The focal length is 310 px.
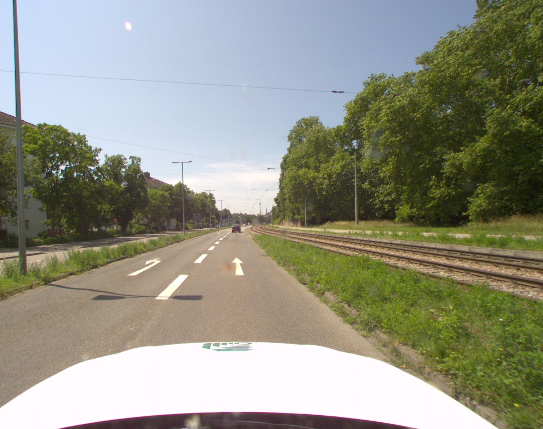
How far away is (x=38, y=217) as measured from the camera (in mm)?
35032

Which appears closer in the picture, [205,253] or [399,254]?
[399,254]

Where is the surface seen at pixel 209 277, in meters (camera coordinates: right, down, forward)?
(-1.89, 1.85, 8.93)

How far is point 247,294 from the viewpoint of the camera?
21.8ft

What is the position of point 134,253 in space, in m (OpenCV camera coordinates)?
(-6.87, 1.94, 14.33)

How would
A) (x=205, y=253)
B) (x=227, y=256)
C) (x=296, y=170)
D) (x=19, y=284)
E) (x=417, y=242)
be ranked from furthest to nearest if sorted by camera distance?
(x=296, y=170)
(x=417, y=242)
(x=205, y=253)
(x=227, y=256)
(x=19, y=284)

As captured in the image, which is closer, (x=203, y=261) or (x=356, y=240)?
(x=203, y=261)

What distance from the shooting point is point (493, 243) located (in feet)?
45.7

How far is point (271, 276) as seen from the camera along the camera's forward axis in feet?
30.0

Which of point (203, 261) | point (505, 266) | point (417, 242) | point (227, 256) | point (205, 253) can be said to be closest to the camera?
point (505, 266)

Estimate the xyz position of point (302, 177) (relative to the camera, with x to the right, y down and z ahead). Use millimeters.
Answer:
(5309, -6680, 59165)

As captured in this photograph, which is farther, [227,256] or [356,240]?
[356,240]

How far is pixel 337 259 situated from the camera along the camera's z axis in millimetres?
9898

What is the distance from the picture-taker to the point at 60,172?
32.3m

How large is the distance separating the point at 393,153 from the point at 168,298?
33.6 metres

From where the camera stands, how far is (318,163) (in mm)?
60280

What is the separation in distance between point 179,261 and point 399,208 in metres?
43.3

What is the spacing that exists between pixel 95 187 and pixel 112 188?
10.2 ft

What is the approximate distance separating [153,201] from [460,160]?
49.2 meters

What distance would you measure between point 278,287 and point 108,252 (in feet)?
27.6

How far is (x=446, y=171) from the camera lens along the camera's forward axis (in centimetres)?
3273

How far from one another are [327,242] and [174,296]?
662 inches

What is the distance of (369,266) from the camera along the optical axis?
25.4 feet
